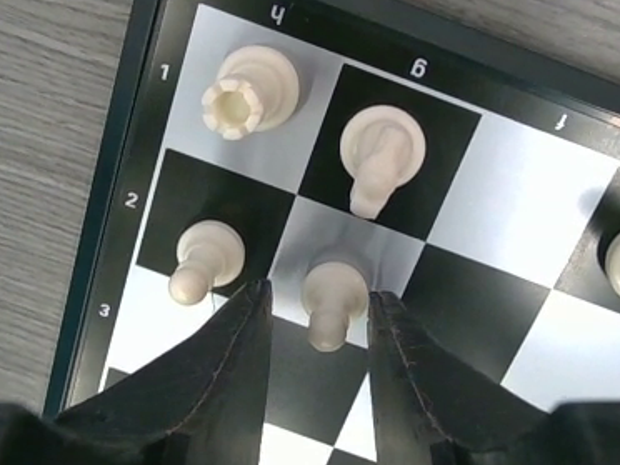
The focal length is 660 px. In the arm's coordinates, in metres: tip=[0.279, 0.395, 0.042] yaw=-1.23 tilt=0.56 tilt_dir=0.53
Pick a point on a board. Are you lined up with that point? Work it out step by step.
Board: pixel (494, 309)
Going straight down, the gripper lands at: (316, 302)
Error right in the picture ≈ 0.041 m
Error up in the picture ≈ -0.004 m
Picture right, in the arm's axes = (cos(yaw), sin(yaw)) = (cos(-1.23), sin(-1.23)) = (0.334, -0.942)
Picture up, in the arm's axes = (-sin(yaw), cos(yaw)) = (0.942, 0.334)
Move = error right × picture right + error up × picture up = 0.041 × (0.334, -0.942) + (-0.004) × (0.942, 0.334) = (0.010, -0.040) m
Goal = tip + move = (0.279, 0.395) + (0.010, -0.040) = (0.289, 0.355) m
Length of the move = √(0.010² + (-0.040)²) = 0.041 m
Lined up (within 0.02 m)? 0.041 ≥ 0.02, so no
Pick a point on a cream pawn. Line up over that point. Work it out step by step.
Cream pawn: pixel (330, 297)
Going straight down, the gripper lands at: (316, 302)
Error right in the picture ≈ 0.003 m
Error up in the picture ≈ 0.002 m
Picture right, in the arm's axes = (cos(yaw), sin(yaw)) = (cos(-1.23), sin(-1.23)) = (0.334, -0.942)
Picture up, in the arm's axes = (-sin(yaw), cos(yaw)) = (0.942, 0.334)
Move = error right × picture right + error up × picture up = 0.003 × (0.334, -0.942) + 0.002 × (0.942, 0.334) = (0.003, -0.002) m
Goal = tip + move = (0.279, 0.395) + (0.003, -0.002) = (0.282, 0.393) m
Length of the move = √(0.003² + (-0.002)²) = 0.004 m
Lined up before moving (within 0.02 m)? 0.004 < 0.02, so yes
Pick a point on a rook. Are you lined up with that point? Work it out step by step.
Rook: pixel (247, 94)
Going straight down, the gripper lands at: (316, 302)
Error right in the picture ≈ -0.010 m
Error up in the picture ≈ 0.049 m
Picture right, in the arm's axes = (cos(yaw), sin(yaw)) = (cos(-1.23), sin(-1.23)) = (0.334, -0.942)
Picture up, in the arm's axes = (-sin(yaw), cos(yaw)) = (0.942, 0.334)
Move = error right × picture right + error up × picture up = -0.010 × (0.334, -0.942) + 0.049 × (0.942, 0.334) = (0.043, 0.026) m
Goal = tip + move = (0.279, 0.395) + (0.043, 0.026) = (0.322, 0.421) m
Length of the move = √(0.043² + 0.026²) = 0.050 m
Lined up (within 0.02 m)? 0.050 ≥ 0.02, so no
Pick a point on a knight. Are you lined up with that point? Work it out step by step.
Knight: pixel (380, 152)
Going straight down, the gripper lands at: (316, 302)
Error right in the picture ≈ 0.014 m
Error up in the picture ≈ 0.039 m
Picture right, in the arm's axes = (cos(yaw), sin(yaw)) = (cos(-1.23), sin(-1.23)) = (0.334, -0.942)
Picture up, in the arm's axes = (-sin(yaw), cos(yaw)) = (0.942, 0.334)
Move = error right × picture right + error up × picture up = 0.014 × (0.334, -0.942) + 0.039 × (0.942, 0.334) = (0.041, 0.000) m
Goal = tip + move = (0.279, 0.395) + (0.041, 0.000) = (0.320, 0.395) m
Length of the move = √(0.041² + 0.000²) = 0.041 m
Lined up (within 0.02 m)? 0.041 ≥ 0.02, so no
